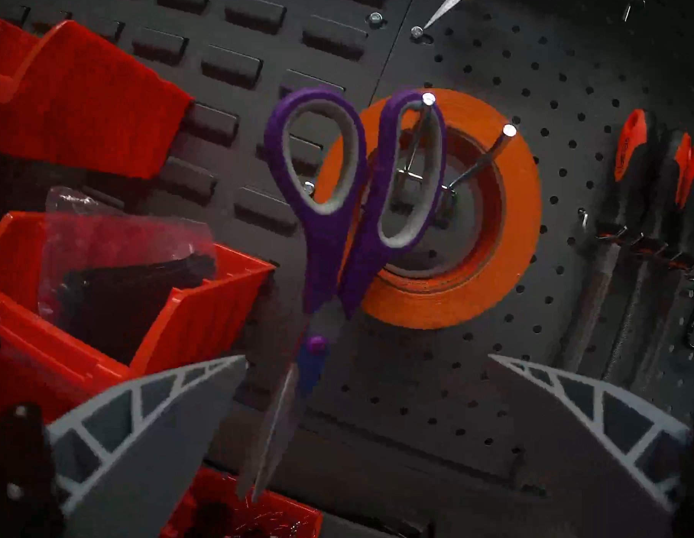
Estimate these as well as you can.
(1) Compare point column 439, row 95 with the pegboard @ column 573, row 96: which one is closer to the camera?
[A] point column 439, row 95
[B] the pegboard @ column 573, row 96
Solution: [A]
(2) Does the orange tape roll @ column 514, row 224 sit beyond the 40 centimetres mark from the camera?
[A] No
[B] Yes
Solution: [A]
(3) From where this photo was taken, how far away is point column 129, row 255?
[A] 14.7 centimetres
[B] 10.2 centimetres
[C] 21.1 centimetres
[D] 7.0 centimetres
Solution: [C]
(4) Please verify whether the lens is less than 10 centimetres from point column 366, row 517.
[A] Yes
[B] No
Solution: [B]
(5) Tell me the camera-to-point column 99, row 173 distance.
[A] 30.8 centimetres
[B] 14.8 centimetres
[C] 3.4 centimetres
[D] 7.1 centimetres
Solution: [A]
